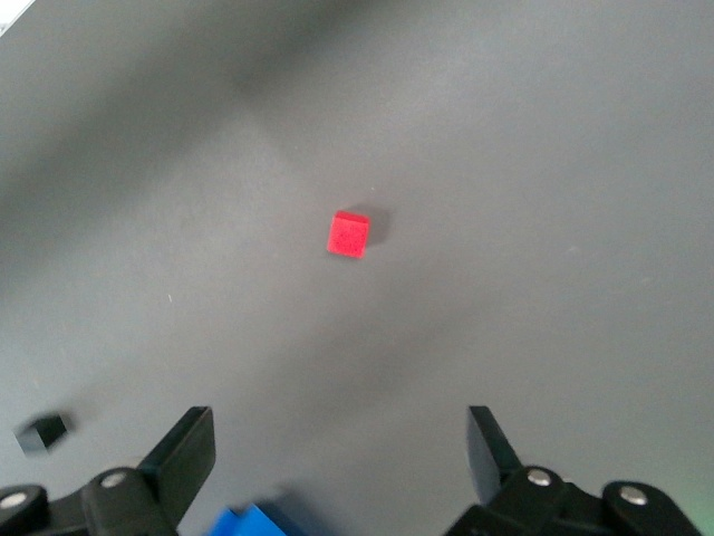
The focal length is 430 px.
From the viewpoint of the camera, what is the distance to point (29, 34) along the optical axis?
16.66 inches

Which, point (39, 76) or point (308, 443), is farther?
point (308, 443)

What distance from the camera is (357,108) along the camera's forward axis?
423 mm

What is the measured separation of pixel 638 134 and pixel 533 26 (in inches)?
5.69

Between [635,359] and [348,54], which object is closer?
[348,54]

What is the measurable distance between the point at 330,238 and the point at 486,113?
0.194 meters

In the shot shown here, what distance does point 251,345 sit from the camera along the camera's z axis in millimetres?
510

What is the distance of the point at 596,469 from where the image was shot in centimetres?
52.7

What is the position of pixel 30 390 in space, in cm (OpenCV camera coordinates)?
(-42.6, 15.6, 55.3)

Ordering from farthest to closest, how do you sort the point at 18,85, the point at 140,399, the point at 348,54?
1. the point at 140,399
2. the point at 18,85
3. the point at 348,54

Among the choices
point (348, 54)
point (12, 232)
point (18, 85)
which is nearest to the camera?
point (348, 54)

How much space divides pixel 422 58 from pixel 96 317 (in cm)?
46.8

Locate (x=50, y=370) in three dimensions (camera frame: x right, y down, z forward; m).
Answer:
(-0.392, 0.127, 0.543)

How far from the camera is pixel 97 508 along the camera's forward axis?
0.095 metres

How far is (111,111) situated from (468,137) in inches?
14.36

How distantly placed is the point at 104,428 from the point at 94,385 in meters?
0.064

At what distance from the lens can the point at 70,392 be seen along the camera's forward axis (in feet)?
1.806

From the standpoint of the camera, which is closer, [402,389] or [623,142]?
[623,142]

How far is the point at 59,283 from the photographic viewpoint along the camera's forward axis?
1.654 feet

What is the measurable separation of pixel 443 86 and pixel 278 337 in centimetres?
32.3

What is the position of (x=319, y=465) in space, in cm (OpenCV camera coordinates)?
(-5.2, 25.2, 55.5)

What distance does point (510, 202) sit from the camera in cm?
43.9

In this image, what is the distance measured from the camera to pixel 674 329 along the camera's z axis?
46.6 cm
